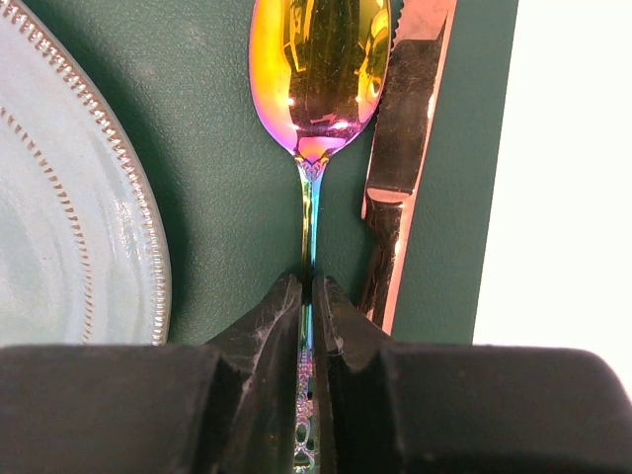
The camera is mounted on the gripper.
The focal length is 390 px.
Input: Follow the gripper's pointing line: does it get within 0.9 inches of the knife at pixel (405, 128)?
Output: no
Input: In this image, is the plate at pixel (59, 217) less than 6 inches from the tips of the fingers?
Output: yes
Input: From fingertips to the spoon at pixel (316, 69), what's the distance? Use inches. A rough figure will do. Answer in a sentence.
Output: Measured from the fingertips, the spoon at pixel (316, 69) is 3 inches away.
Input: Check the distance from my fingertips to the placemat at pixel (217, 197). Use inches. A rough figure will do. Answer in a sentence.
Output: The distance from the fingertips to the placemat at pixel (217, 197) is 2 inches.
Input: Find the distance between the knife at pixel (405, 128) and the camera. Use inches. A rough figure will do. Answer in a sentence.
Output: The camera depth at the knife at pixel (405, 128) is 5 inches.
